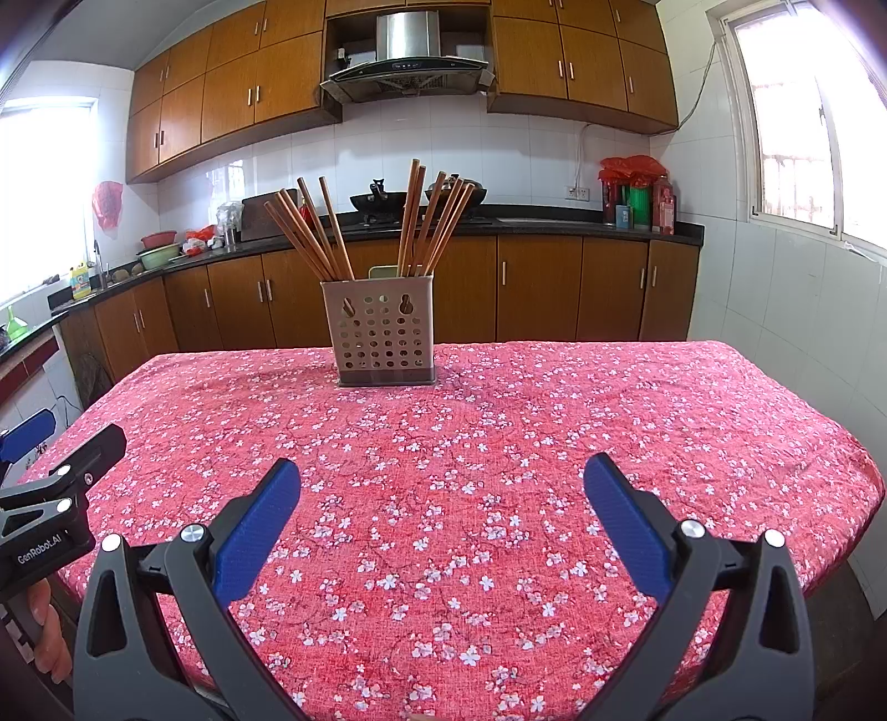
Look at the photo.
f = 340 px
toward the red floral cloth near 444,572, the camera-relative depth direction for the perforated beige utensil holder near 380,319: closer
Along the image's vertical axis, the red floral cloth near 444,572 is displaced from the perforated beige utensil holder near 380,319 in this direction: down.
